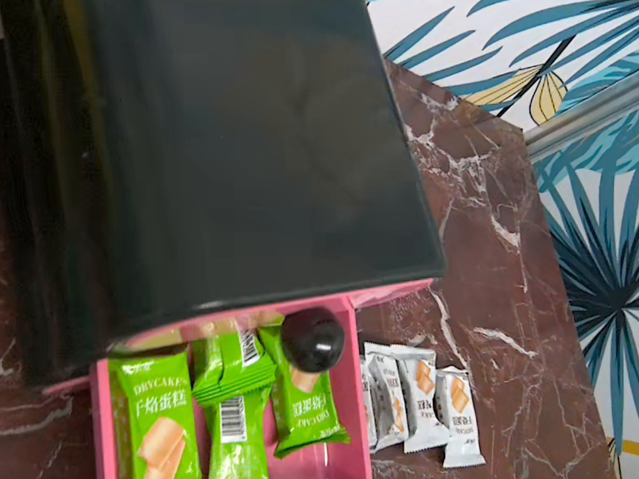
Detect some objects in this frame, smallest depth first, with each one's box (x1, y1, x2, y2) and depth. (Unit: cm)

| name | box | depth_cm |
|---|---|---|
| green snack packet | [219, 330, 274, 400] | 30.1 |
| green snack packet | [259, 326, 350, 458] | 33.6 |
| white snack packet | [365, 342, 408, 450] | 44.4 |
| white snack packet | [392, 346, 451, 452] | 49.5 |
| white snack packet | [436, 368, 486, 468] | 51.6 |

